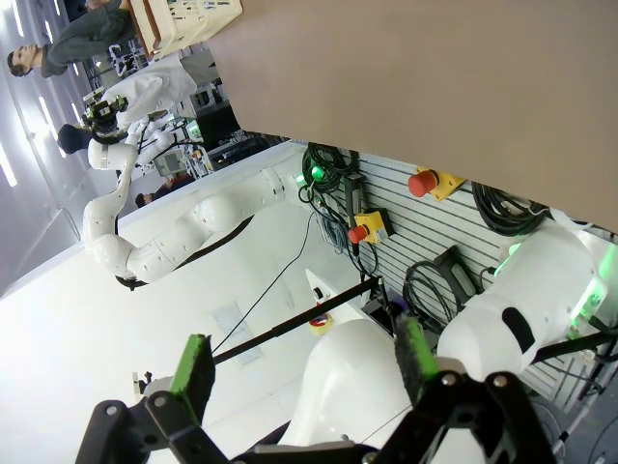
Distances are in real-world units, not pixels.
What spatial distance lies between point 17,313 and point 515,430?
2434 millimetres

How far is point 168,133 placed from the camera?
2684 mm

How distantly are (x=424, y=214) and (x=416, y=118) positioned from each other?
34.4 centimetres

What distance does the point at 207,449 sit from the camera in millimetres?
80

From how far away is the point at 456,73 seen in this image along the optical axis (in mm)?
317

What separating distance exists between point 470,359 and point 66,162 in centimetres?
504.2

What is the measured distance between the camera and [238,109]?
106.0 centimetres

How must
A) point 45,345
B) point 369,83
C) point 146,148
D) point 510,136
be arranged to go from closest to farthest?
point 510,136 → point 369,83 → point 45,345 → point 146,148

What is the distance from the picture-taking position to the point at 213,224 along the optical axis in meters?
0.94

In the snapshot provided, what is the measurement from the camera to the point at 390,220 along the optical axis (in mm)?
861

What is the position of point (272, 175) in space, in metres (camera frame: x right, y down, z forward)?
(-0.106, -0.191, 1.028)

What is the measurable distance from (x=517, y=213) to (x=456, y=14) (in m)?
0.32

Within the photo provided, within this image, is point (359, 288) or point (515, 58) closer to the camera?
point (515, 58)

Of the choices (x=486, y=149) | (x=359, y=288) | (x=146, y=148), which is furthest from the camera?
(x=146, y=148)

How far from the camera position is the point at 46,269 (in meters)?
1.66

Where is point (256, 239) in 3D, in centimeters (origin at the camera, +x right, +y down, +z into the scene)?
(-32.7, 0.1, 218.4)

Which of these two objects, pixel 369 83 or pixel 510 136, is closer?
pixel 510 136

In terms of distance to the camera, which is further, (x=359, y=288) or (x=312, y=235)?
(x=312, y=235)

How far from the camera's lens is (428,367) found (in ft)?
0.34

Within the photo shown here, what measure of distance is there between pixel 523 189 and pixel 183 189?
197.2 centimetres

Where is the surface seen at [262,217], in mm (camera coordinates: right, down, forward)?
(-286, -132, 2154)

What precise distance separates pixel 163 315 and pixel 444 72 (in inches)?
83.26

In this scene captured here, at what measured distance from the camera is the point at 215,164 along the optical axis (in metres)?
3.59
